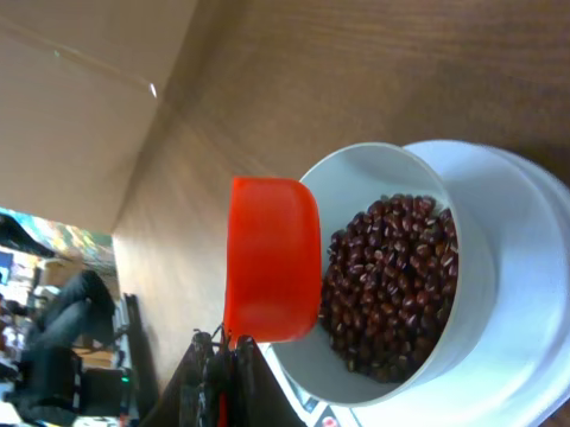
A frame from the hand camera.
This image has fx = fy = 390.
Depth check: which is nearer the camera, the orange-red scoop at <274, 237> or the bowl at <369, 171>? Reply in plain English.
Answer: Between the orange-red scoop at <274, 237> and the bowl at <369, 171>, the one more in the foreground is the orange-red scoop.
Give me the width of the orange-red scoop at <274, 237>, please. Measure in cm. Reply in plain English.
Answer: A grasp on the orange-red scoop at <274, 237> requires a jaw opening of about 2.7 cm.
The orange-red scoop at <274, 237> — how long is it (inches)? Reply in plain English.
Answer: The physical length of the orange-red scoop at <274, 237> comes to roughly 1.9 in.
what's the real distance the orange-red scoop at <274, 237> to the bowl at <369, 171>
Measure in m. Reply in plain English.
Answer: The orange-red scoop at <274, 237> and the bowl at <369, 171> are 0.113 m apart.
